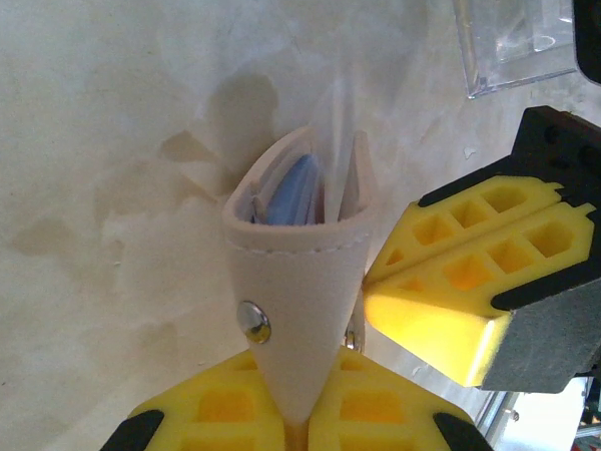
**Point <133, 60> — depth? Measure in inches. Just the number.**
3.3

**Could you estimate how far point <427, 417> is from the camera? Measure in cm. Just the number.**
6.3

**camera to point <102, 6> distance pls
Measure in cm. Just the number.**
7.9

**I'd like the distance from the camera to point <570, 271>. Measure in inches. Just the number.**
3.8

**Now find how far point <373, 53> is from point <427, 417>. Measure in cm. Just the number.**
12.6

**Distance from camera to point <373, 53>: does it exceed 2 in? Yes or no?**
Yes.

